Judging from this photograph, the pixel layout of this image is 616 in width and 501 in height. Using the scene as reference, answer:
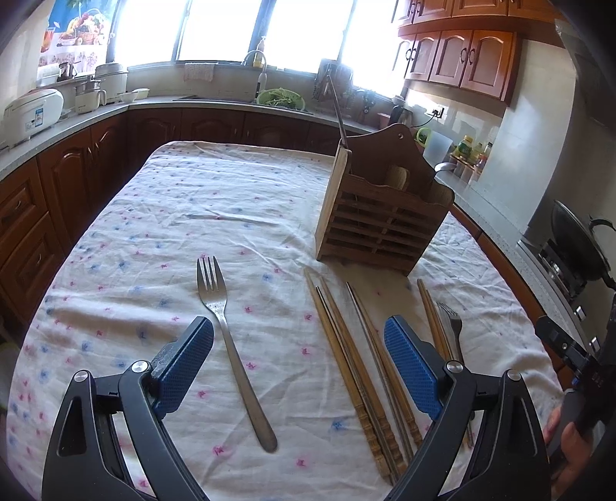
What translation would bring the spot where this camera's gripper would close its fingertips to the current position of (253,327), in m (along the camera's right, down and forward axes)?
(-0.038, 0.031, 0.070)

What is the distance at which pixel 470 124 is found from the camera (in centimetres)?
95.2

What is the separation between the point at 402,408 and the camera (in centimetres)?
16.2

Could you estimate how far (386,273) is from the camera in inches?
11.94

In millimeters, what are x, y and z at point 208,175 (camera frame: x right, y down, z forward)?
(-166, -145, 409)

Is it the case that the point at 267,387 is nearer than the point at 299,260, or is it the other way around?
the point at 267,387

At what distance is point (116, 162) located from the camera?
93.0 cm

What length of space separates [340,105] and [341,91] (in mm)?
93

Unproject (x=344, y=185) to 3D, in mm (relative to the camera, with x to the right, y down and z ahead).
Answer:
(49, -68, 231)

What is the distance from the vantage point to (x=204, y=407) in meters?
0.136

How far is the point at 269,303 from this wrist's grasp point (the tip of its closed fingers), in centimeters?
9.9

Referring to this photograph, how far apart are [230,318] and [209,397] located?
7.6 cm

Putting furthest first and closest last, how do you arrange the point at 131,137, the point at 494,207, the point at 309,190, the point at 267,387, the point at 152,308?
1. the point at 131,137
2. the point at 494,207
3. the point at 309,190
4. the point at 152,308
5. the point at 267,387

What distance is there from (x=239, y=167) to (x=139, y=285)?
0.334 meters

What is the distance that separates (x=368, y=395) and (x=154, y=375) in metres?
0.173

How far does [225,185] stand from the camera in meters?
0.388

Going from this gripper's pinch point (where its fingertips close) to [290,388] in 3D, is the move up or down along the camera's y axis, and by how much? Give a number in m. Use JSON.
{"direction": "down", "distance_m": 0.071}

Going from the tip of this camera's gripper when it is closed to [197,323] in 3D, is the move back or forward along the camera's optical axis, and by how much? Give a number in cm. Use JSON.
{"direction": "back", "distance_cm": 3.4}

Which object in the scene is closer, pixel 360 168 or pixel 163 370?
pixel 163 370

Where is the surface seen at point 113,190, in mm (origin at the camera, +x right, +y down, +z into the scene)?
(-989, -340, 977)

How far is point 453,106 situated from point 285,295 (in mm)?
1632

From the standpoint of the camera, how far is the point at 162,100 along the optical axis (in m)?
0.956

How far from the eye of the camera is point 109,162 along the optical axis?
0.866 metres

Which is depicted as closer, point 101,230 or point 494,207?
point 101,230

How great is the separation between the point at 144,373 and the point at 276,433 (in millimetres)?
120

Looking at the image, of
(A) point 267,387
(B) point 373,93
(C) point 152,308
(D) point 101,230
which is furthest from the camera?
(B) point 373,93

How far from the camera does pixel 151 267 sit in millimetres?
220
